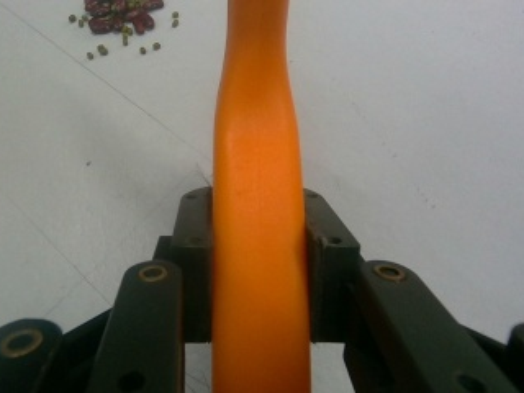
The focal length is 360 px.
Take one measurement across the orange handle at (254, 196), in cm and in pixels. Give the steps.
Real span ≈ 2.2 cm
Edge pixels: (213, 196), (302, 196)
Span in the image = 302 - 213 = 89 px
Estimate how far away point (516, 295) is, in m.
0.17
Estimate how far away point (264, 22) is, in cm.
9.3
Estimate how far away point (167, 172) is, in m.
0.20
